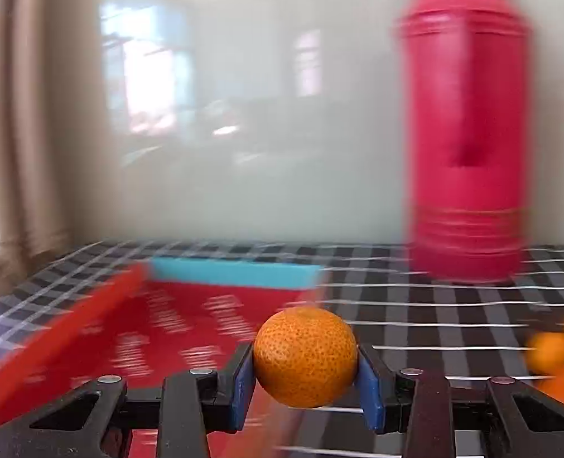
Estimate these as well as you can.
What distance is pixel [419, 446] from the camera at? Reply in plain English. It's about 0.065 m away.
What's the distance to pixel [293, 170] from the camera position? Reply in plain English. I'd estimate 0.559 m.
Find the depth of pixel [382, 63]. Reply in plain English. That's 0.494 m.
What is the distance between the camera and pixel [487, 109]? Reply in plain English. 0.344 m.
camera to pixel [136, 94] distance pls
Reply in plain English. 0.593 m.
I want to know how far pixel [423, 284] is from the camera. Reply in plain English. Close to 0.400 m.
